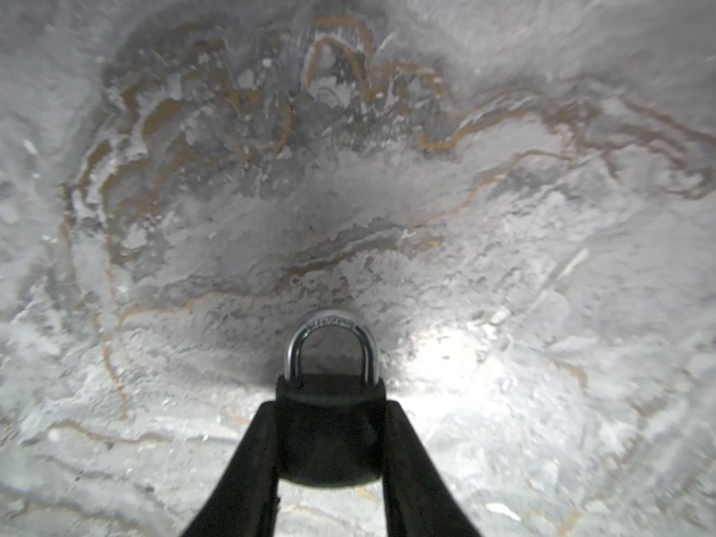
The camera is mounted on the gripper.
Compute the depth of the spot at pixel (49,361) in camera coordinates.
0.099 metres
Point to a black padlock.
(329,442)
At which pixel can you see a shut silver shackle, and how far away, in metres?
(331,344), 0.102 metres
